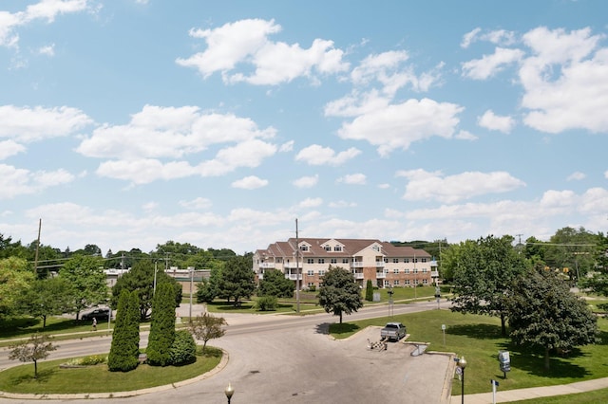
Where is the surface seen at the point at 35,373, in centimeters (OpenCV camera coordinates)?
(-1715, 1096, 2492)

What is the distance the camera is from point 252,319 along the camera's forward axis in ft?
170

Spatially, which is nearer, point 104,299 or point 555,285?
point 555,285

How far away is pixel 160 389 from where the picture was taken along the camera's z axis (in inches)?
930

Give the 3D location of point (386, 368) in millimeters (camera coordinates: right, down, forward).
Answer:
(5806, 11780, 27562)

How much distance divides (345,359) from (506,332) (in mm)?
19184

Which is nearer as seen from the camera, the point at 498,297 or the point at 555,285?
the point at 555,285

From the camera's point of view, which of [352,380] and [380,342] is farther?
[380,342]

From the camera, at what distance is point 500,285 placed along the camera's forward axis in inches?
1415

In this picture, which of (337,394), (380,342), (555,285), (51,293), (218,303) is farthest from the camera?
(218,303)

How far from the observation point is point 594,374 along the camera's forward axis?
26234 millimetres

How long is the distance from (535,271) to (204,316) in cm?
2631

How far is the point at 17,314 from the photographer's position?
143 ft

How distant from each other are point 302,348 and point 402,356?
850 centimetres

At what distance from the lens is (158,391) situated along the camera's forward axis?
2341 centimetres

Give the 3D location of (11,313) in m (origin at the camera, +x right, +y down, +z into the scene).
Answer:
(-32.39, 12.38, 43.25)

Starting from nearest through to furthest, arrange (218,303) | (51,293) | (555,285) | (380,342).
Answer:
(555,285) < (380,342) < (51,293) < (218,303)

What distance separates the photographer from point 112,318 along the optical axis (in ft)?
177

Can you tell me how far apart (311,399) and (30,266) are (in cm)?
7191

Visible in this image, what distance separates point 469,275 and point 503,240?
4816mm

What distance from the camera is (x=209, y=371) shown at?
2697 cm

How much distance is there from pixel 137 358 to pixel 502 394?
23.2m

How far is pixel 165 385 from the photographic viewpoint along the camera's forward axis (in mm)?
24156
